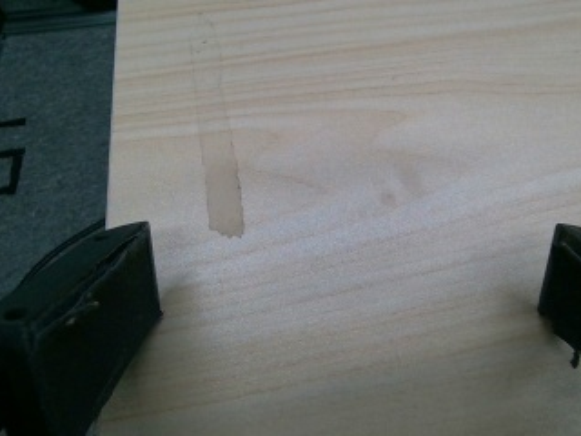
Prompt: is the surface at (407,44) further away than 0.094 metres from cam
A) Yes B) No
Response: A

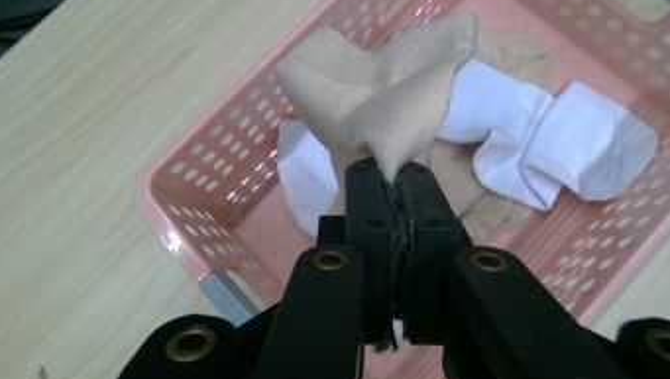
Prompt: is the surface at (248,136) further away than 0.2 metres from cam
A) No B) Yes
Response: B

